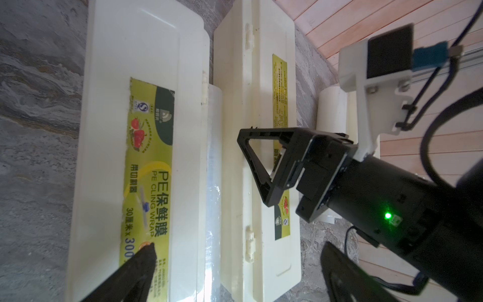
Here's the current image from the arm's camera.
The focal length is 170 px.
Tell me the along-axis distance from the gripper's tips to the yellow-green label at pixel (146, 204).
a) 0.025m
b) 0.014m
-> a)
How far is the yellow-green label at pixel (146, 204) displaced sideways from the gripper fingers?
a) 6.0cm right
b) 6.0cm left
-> b)
